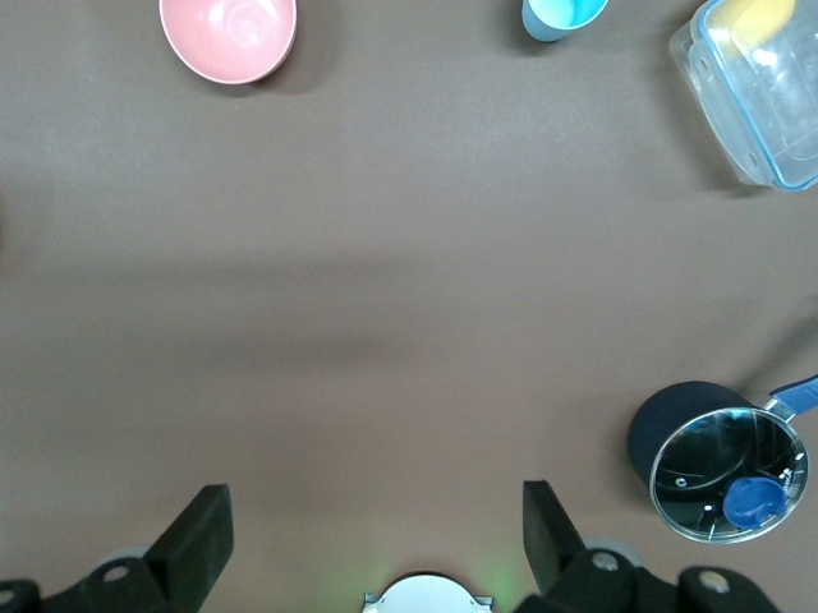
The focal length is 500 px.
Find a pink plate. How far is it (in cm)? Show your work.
Location: (231, 41)
Edge pixels: (169, 42), (292, 42)
Apparent size = 292 − 169 = 123 px
True size ≈ 12.0 cm
Depth = focal length × true size / apparent size = 500 × 12.0 / 123 = 48.8 cm
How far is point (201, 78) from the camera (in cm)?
54.3
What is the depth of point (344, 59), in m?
0.53
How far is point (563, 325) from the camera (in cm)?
59.6
